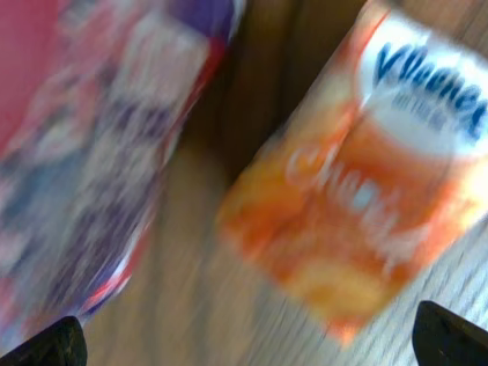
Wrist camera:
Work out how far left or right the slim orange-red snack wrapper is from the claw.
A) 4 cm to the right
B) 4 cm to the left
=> A
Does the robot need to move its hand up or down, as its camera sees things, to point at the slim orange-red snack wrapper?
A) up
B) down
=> A
